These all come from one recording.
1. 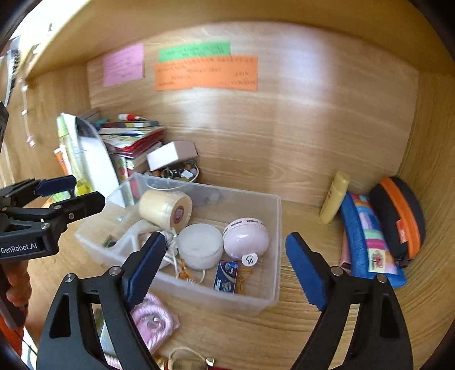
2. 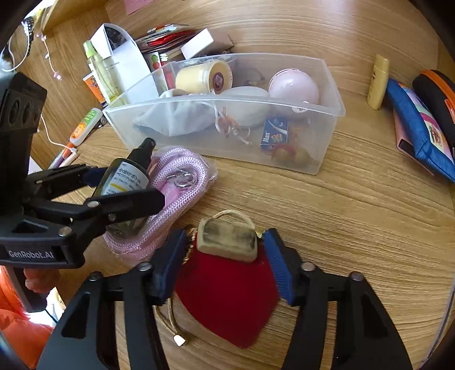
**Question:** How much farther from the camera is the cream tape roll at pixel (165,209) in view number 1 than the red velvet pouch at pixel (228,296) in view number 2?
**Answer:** 131mm

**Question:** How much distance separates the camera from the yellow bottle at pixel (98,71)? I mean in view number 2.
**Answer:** around 243mm

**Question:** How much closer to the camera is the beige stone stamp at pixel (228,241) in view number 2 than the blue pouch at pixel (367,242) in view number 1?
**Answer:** 68mm

